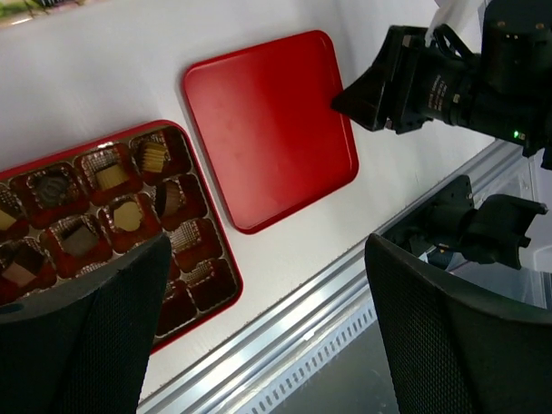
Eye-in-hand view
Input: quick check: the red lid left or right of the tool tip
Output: Right.
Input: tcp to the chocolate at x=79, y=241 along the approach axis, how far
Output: About 7.2 cm.
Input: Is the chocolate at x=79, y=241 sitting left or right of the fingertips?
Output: Left.
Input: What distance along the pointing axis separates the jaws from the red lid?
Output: About 22.0 cm.
